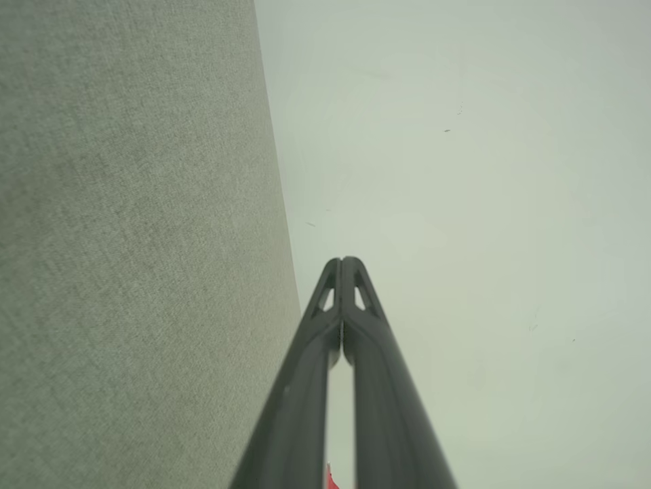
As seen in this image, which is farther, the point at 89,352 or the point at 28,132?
the point at 89,352

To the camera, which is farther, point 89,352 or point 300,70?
point 300,70

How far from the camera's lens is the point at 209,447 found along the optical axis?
0.275m

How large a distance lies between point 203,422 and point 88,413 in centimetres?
12.8

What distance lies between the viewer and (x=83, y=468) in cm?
15.5

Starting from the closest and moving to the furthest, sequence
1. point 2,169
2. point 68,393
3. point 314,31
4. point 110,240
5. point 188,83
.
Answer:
point 2,169 < point 68,393 < point 110,240 < point 188,83 < point 314,31

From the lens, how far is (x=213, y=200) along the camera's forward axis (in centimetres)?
29.9

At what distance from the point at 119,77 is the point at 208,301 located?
0.562 ft

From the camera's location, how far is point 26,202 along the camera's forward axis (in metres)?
0.135

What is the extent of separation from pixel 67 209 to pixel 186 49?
178 millimetres

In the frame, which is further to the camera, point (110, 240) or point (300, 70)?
point (300, 70)

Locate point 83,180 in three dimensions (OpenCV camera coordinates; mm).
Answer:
(-117, -31, 162)

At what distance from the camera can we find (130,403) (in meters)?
0.189

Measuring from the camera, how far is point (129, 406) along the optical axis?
0.616ft

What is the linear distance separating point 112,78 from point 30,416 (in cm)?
17.0

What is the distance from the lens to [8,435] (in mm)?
123

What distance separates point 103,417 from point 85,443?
1.4 centimetres

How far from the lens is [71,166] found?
0.510 feet

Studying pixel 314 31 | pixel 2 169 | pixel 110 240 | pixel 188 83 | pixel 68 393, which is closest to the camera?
pixel 2 169

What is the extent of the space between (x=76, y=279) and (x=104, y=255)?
0.021 m

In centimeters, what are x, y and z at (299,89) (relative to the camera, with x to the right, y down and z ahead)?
(-3.8, -22.6, 49.4)

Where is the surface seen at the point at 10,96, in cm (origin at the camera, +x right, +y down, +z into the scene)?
(-12.3, -5.8, 12.9)

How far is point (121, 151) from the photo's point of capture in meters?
0.189
